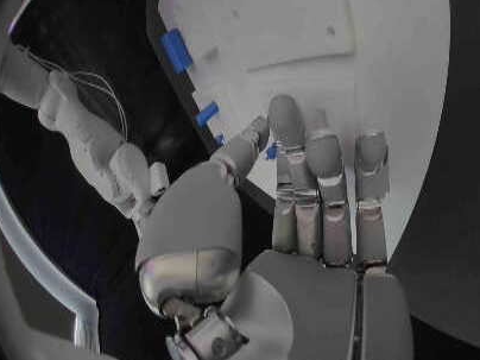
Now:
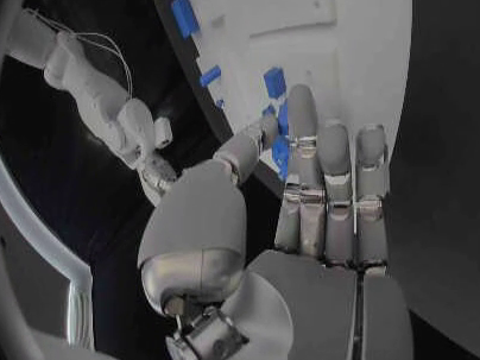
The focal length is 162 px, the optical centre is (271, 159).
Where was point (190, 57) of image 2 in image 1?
[187, 93]
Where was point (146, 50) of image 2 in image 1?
[143, 83]
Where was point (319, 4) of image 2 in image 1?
[333, 31]
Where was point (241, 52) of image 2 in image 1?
[240, 88]
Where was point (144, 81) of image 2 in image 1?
[142, 115]
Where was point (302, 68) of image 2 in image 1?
[313, 106]
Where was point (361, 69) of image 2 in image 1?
[386, 105]
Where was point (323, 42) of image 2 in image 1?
[339, 75]
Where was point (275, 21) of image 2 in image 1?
[278, 53]
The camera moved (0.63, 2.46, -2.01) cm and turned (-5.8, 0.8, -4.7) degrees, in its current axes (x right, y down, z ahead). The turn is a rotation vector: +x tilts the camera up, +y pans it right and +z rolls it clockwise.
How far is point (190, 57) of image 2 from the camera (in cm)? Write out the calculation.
In image 1: (187, 93)
Lens distortion: too large to triangulate
Depth by eye ≈ 41.9 cm
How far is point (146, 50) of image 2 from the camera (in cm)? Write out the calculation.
In image 1: (143, 83)
Lens distortion: too large to triangulate
Depth by eye ≈ 68.8 cm
